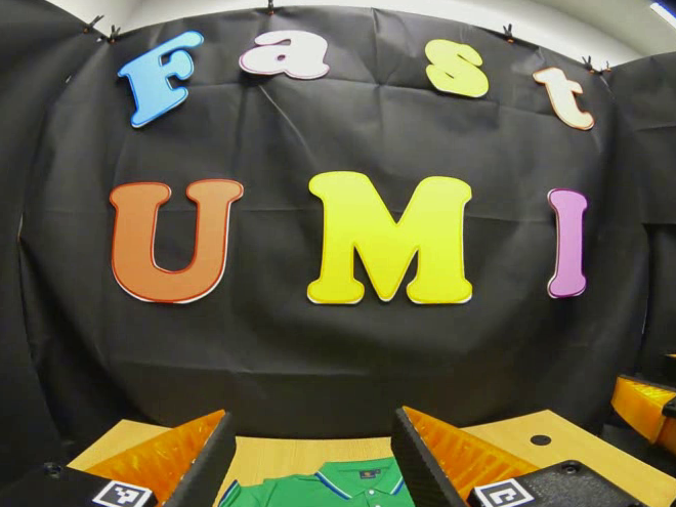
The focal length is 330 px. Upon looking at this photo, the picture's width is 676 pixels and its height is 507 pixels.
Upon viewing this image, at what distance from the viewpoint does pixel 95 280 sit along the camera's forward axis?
38.4 cm

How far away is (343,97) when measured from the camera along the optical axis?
0.442 meters

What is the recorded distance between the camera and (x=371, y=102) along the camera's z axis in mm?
446

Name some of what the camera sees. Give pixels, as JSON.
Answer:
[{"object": "wooden table", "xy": [574, 446]}]

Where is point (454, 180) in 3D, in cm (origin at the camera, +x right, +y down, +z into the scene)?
(17.0, -12.4, 45.0)

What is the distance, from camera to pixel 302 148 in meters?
0.429

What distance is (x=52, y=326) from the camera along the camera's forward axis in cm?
36.7

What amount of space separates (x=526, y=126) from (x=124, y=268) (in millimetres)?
701

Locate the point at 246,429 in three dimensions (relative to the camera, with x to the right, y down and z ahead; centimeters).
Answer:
(-13.2, 28.7, 39.6)

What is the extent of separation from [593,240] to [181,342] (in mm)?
720

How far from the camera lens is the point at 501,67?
478 mm

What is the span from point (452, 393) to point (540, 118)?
0.572 meters

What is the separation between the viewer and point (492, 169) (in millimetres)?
459

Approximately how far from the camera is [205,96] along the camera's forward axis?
0.421m

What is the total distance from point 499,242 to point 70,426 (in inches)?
31.91
